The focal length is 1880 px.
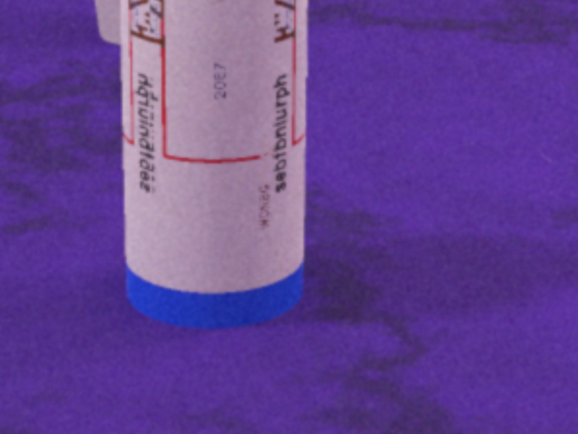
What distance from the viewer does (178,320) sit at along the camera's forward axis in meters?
0.717

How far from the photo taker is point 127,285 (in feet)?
2.424

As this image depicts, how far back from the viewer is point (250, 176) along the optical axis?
69.5 centimetres

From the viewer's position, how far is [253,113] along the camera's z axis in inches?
27.00

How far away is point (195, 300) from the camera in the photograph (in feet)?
2.336

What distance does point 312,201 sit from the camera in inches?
32.69

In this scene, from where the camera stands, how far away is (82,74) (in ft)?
3.226

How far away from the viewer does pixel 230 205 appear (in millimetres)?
697
